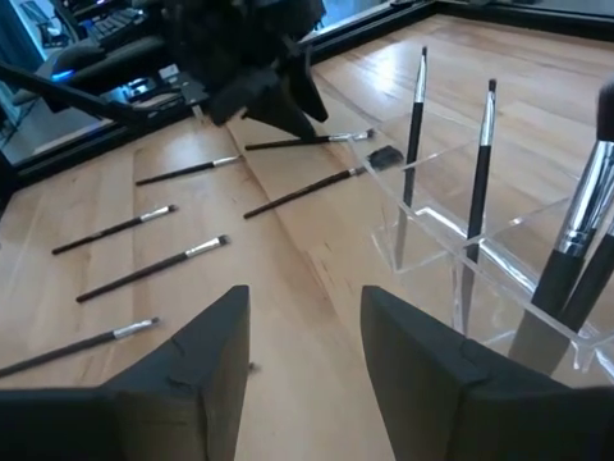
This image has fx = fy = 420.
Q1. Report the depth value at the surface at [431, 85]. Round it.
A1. Roughly 0.49 m

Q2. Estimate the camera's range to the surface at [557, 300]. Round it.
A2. Roughly 0.18 m

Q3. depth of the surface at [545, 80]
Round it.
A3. Roughly 0.43 m

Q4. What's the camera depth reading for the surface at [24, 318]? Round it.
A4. Roughly 0.35 m

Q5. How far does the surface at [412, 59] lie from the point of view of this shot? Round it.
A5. Roughly 0.56 m

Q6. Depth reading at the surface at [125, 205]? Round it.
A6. Roughly 0.46 m

